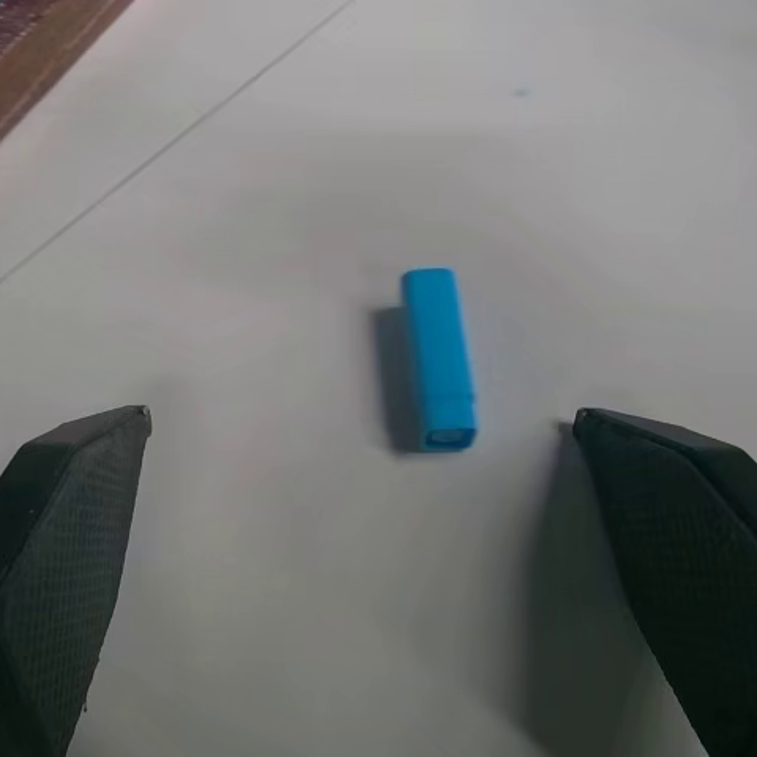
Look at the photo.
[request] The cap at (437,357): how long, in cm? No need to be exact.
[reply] about 3cm
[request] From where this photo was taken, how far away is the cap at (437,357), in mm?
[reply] about 100mm
